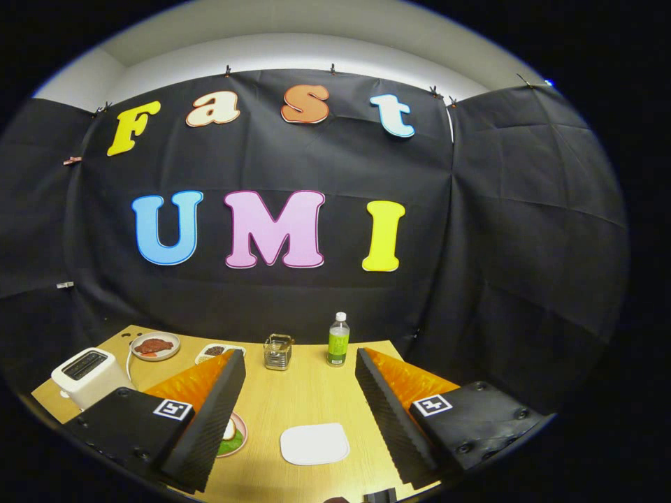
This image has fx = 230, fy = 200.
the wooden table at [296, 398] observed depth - 48.8 centimeters
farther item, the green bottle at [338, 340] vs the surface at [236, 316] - the surface at [236, 316]
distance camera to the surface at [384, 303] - 92.9 centimeters
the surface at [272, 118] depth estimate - 75.2 centimeters
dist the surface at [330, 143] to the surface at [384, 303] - 77.3 centimeters
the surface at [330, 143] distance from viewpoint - 80.9 centimeters
